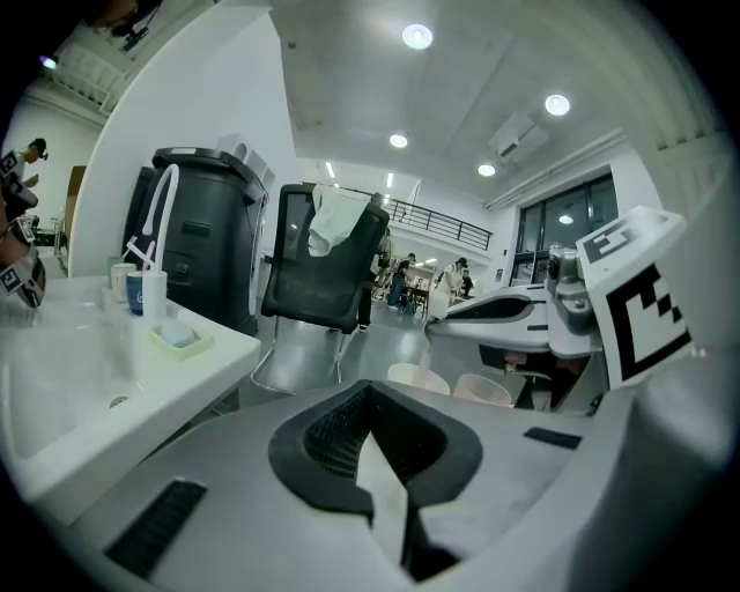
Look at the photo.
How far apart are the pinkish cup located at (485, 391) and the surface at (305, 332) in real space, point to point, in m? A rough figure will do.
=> 1.6
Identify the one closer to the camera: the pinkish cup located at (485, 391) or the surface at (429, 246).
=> pinkish cup located at (485, 391)
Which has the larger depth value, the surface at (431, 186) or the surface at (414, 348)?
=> surface at (431, 186)
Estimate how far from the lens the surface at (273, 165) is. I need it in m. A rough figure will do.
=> 2.1
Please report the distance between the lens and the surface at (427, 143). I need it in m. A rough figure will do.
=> 4.2
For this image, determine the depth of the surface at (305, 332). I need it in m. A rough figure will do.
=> 1.6
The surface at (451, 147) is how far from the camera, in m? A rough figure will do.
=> 4.0
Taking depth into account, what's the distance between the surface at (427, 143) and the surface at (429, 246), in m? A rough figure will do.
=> 3.4
